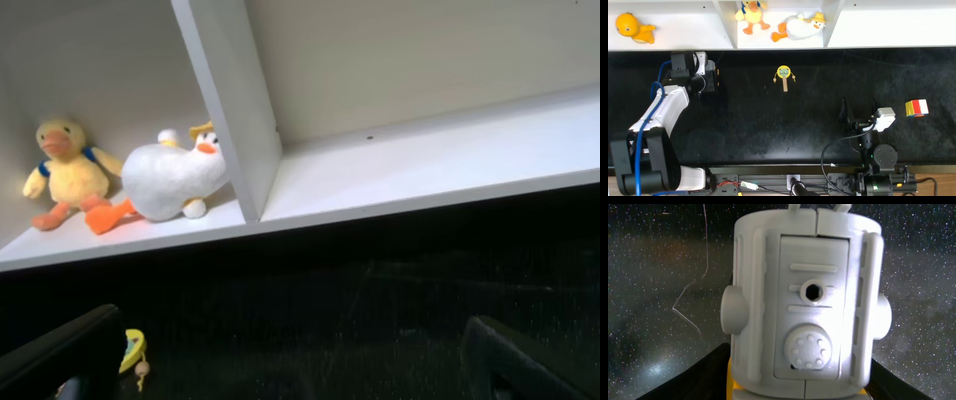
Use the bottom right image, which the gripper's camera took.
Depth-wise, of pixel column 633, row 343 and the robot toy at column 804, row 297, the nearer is the robot toy at column 804, row 297.
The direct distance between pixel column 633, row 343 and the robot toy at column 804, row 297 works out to 11.5 cm.
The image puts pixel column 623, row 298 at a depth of 10.8 cm.
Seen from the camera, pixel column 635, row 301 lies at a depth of 10.8 cm.
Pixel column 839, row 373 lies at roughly 6.0 cm from the camera.
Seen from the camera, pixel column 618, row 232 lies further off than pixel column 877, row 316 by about 4.2 cm.
